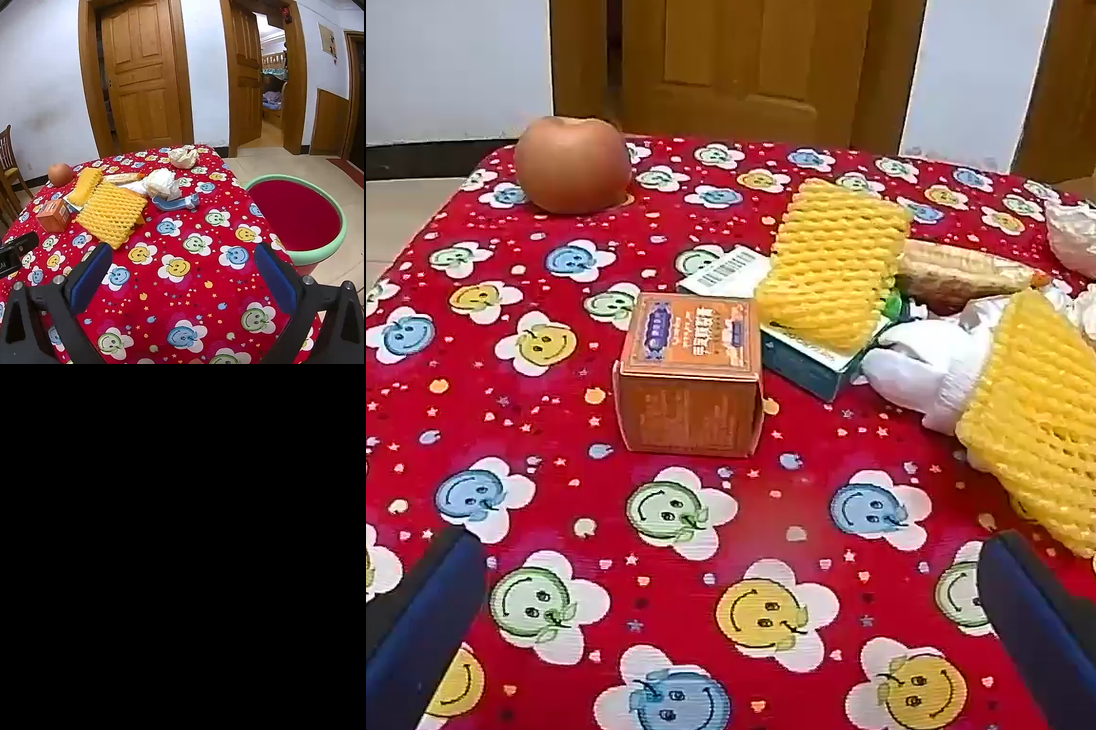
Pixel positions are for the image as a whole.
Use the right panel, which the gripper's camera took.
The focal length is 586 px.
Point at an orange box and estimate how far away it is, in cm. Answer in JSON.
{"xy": [692, 374], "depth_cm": 19.5}
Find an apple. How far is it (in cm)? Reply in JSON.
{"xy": [573, 165], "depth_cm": 33.6}
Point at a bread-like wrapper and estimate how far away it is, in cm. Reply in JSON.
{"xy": [963, 274], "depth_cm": 27.9}
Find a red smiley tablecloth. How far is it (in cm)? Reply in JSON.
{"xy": [744, 688], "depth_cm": 15.5}
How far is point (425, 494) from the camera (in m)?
0.195
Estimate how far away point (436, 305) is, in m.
0.276
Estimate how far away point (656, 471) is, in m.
0.216
